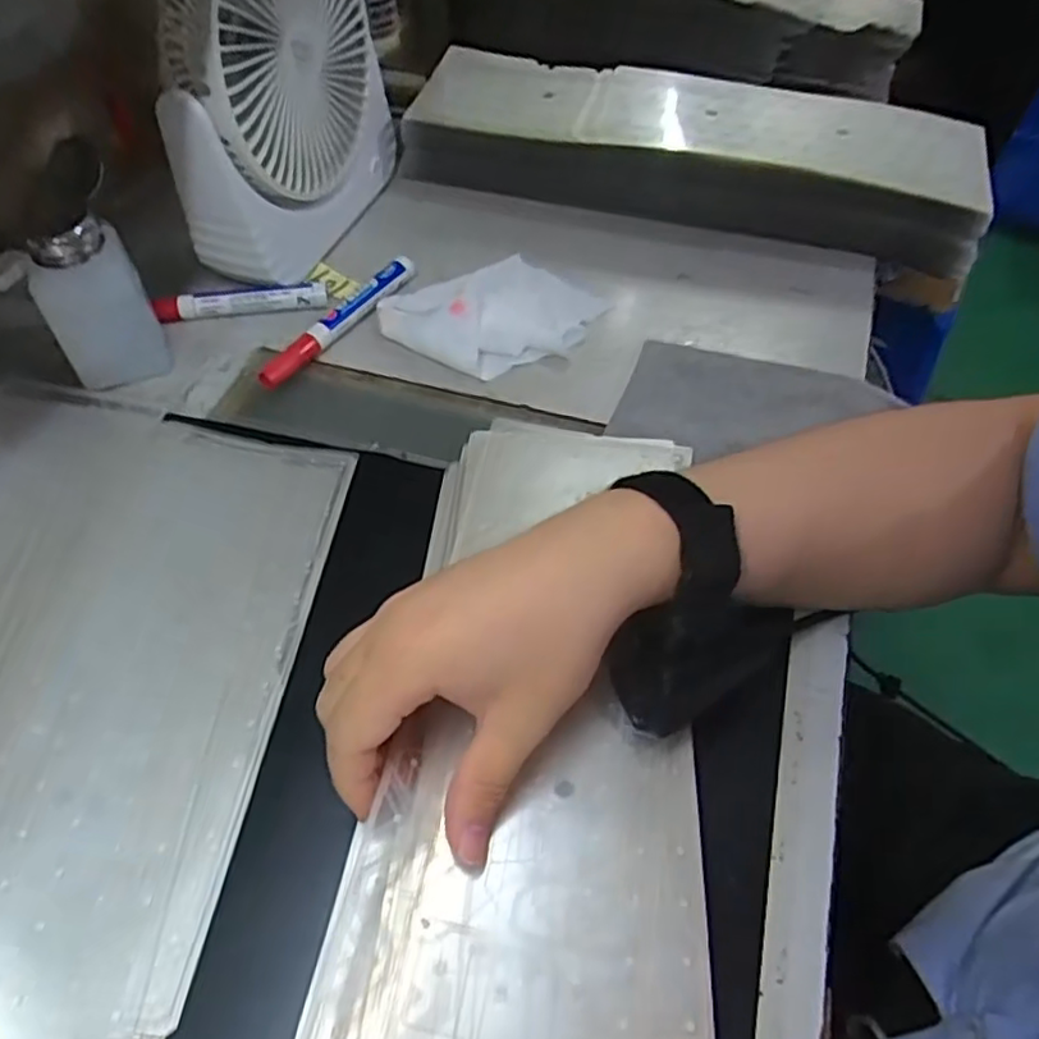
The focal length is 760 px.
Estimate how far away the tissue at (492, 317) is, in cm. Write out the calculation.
Edges: (378, 321), (607, 305)
Physical span ≈ 15.2 cm
Span in the image = sqrt((607 - 378)^2 + (321 - 305)^2) = 230 px
Distance from the camera = focal length * physical span / span in the image = 760 * 15.2 / 230 = 50.2 cm
